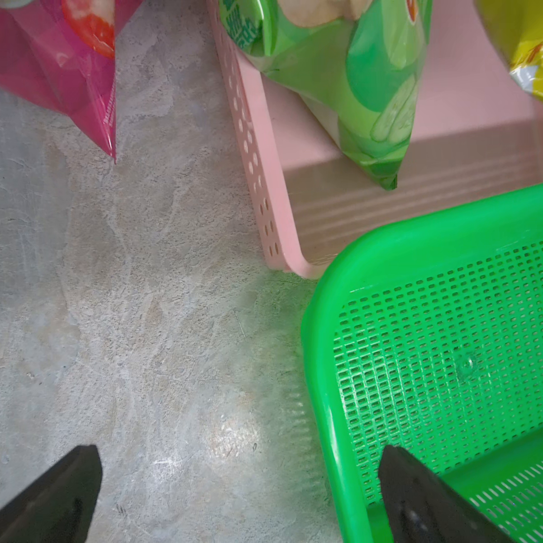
Q: Assuming grippers parked at each side edge of the image and the closer one picks things up, will the right gripper pick up the green basket at (495,325)?
A: yes
Q: Which side of the pink basket at (492,144) would you tap to send it toward the middle of the picture, left or right?
A: right
